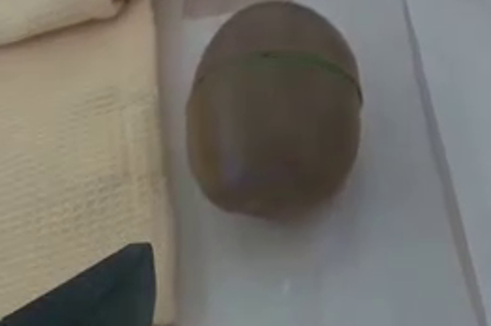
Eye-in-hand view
How far should the jaws open to grab the brown fruit? Reply in plain English.
The real-world width of the brown fruit is close to 4.8 cm.
distance from camera to the brown fruit? Reply in plain English.
The brown fruit appears at a camera distance of 16.1 cm.
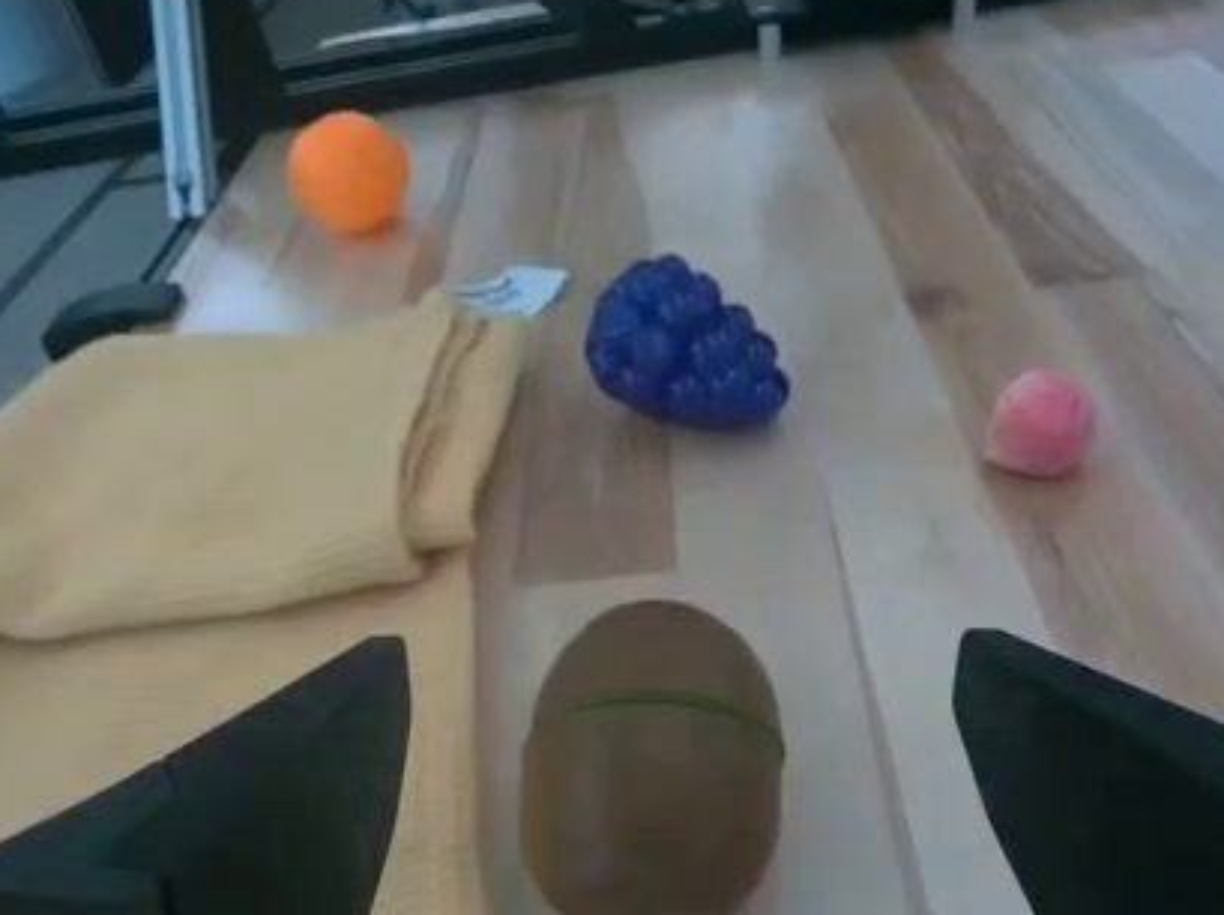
How far should the jaws open to grab the small pink fruit? Reply in plain English.
The real-world width of the small pink fruit is close to 2.6 cm.
distance from camera to the brown kiwi? Reply in plain English.
The brown kiwi appears at a camera distance of 17.5 cm.
